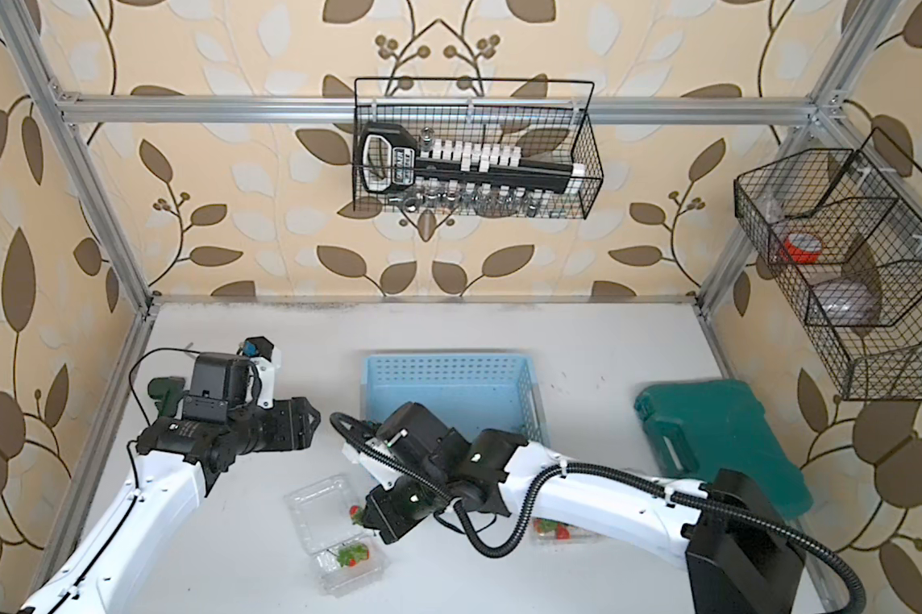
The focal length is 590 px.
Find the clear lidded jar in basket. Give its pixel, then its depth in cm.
(828, 300), 73.5 cm
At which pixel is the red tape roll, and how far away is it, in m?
(799, 248), 0.829 m
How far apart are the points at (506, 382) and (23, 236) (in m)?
0.82
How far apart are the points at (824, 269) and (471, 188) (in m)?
0.52
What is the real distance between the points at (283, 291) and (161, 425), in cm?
69.9
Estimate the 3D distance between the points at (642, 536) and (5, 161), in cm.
93.7
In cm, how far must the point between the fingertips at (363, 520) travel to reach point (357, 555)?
8.7
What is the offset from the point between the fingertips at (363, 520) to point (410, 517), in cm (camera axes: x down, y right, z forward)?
-2.9, 6.1, -9.2
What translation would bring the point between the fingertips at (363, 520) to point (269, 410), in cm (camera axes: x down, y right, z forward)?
-15.8, -11.7, -6.6
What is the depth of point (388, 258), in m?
1.20
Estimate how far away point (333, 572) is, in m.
0.88
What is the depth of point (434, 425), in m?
0.66
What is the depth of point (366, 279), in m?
1.25
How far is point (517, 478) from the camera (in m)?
0.57
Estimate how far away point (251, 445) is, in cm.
70.5
